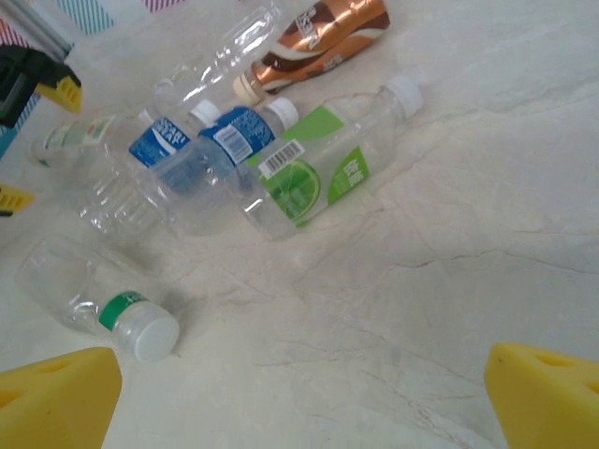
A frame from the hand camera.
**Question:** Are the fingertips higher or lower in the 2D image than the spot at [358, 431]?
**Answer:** higher

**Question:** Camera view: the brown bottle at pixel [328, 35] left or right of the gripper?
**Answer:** right

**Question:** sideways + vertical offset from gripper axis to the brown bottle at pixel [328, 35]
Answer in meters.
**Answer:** right: 0.027 m / up: 0.081 m

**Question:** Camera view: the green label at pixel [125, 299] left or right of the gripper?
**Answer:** left

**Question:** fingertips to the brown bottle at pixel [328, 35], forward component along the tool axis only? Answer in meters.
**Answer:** 0.310 m

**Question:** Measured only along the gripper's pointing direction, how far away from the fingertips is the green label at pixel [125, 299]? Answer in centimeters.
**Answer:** 15.7 cm

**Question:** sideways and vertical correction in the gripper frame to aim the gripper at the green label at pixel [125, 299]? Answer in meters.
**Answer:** left: 0.131 m / down: 0.101 m

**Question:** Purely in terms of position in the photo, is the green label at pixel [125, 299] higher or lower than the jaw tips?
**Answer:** higher

